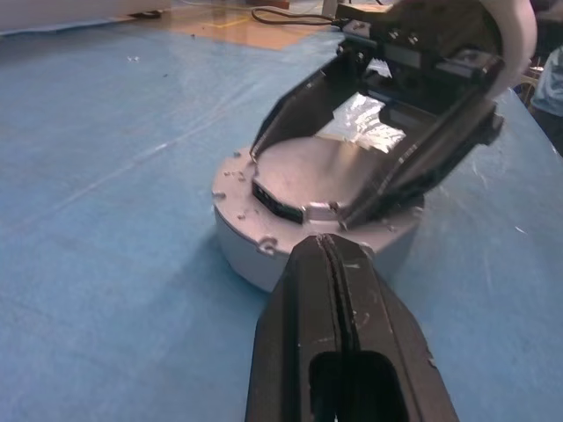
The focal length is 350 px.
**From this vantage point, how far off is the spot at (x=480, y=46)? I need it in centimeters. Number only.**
14

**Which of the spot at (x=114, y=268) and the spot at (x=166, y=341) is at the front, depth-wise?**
spot at (x=166, y=341)

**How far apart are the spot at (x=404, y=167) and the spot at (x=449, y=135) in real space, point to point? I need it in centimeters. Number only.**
2

